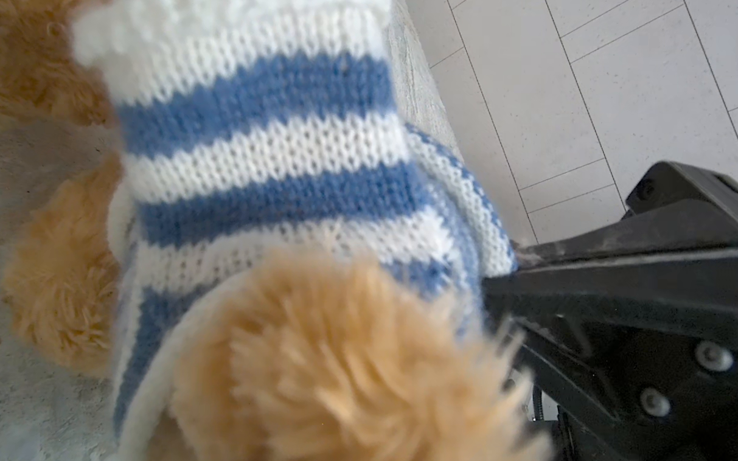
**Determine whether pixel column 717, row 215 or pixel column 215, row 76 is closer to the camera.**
pixel column 215, row 76

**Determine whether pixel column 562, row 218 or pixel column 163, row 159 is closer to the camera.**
pixel column 163, row 159

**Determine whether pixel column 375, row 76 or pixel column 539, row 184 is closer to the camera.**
pixel column 375, row 76

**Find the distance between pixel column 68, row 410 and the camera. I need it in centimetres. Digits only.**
15.4

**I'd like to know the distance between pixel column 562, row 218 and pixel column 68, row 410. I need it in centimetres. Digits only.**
67.6

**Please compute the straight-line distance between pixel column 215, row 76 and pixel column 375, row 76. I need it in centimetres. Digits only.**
2.8

